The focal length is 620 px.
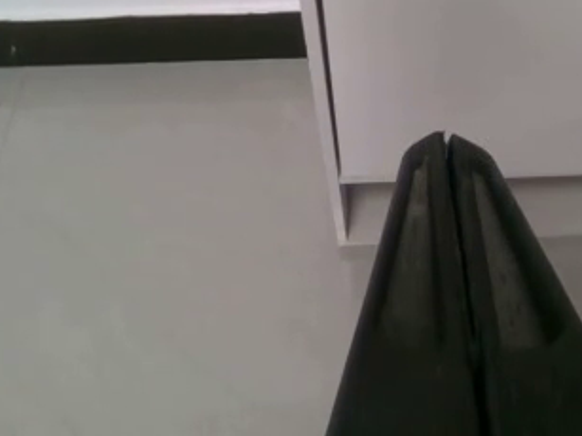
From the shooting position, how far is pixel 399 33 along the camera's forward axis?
334 millimetres

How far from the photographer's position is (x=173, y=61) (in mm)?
688

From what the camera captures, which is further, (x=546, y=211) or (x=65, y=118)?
(x=65, y=118)

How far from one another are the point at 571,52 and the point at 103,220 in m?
0.45

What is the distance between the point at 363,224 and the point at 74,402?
27.6 centimetres

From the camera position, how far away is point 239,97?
0.66 metres

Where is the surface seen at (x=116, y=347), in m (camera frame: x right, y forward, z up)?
(-0.143, 0.557, -0.108)

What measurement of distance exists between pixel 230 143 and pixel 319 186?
10.4 centimetres

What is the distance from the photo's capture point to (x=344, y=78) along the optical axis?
0.37 m

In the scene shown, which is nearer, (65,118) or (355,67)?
(355,67)

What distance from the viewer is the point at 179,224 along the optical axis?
1.978ft

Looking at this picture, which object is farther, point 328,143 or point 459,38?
point 328,143

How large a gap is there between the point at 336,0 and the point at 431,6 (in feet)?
0.17

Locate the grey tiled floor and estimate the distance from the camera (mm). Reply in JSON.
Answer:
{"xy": [74, 270], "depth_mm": 595}

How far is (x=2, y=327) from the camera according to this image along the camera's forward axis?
57.9cm

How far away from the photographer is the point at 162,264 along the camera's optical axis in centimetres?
58.6

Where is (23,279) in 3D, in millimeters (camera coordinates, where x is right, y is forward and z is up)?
(-232, 597, -53)

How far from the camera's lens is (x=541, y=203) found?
0.55m
